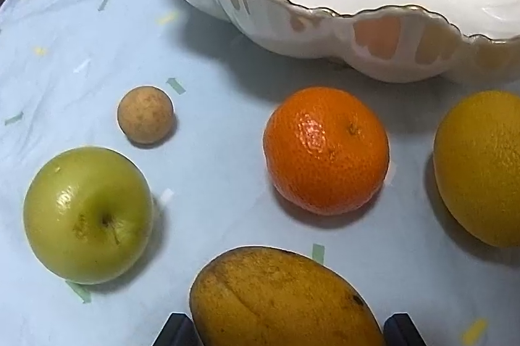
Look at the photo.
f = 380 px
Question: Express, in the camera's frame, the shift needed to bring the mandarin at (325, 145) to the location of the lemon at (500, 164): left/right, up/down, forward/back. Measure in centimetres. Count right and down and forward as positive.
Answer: (5.7, 0.6, -1.1)

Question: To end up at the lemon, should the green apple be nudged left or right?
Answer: right

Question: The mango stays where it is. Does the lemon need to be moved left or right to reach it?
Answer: left

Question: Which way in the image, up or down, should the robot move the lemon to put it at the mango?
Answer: down

